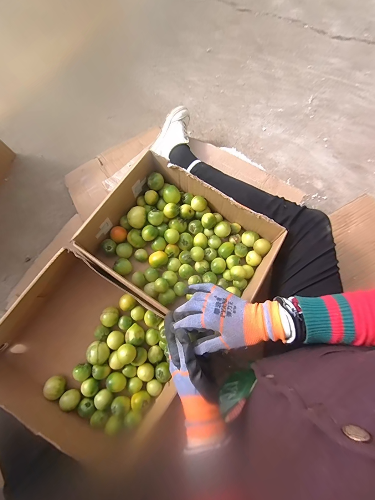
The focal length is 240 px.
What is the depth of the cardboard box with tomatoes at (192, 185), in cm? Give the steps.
Endpoints: (102, 203), (259, 293)
True size ≈ 39.6 cm
Size in the image = sqrt((259 - 102)^2 + (293 - 203)^2) = 181 px
Distance = focal length * true size / size in the image = 240 * 39.6 / 181 = 52.5 cm
